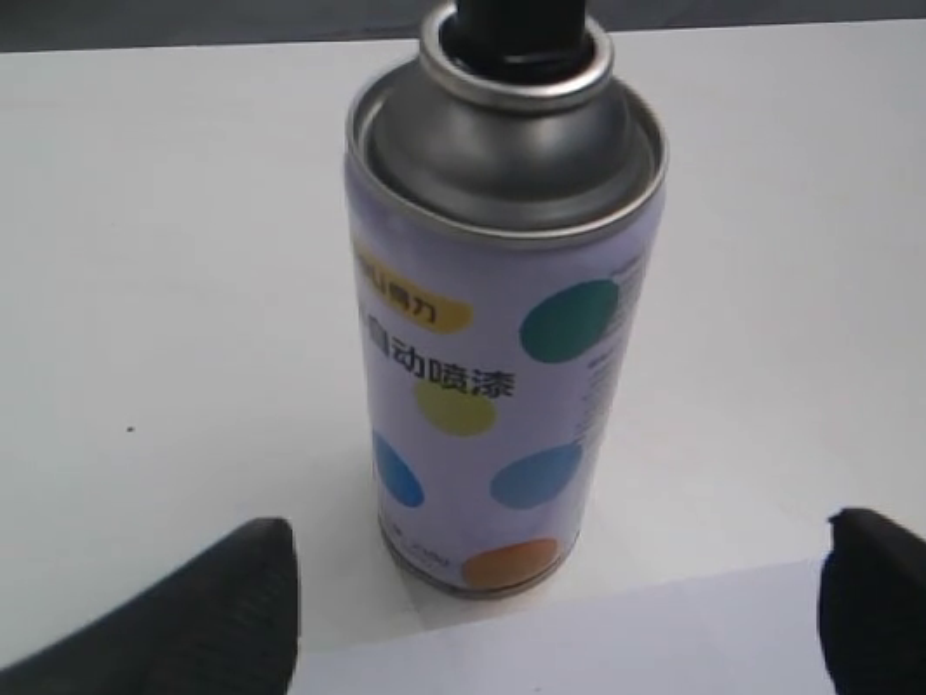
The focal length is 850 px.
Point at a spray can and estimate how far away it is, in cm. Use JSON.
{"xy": [505, 164], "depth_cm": 13.6}
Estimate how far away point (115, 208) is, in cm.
31.4
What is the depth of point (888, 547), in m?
0.100
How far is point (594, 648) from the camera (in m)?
0.221
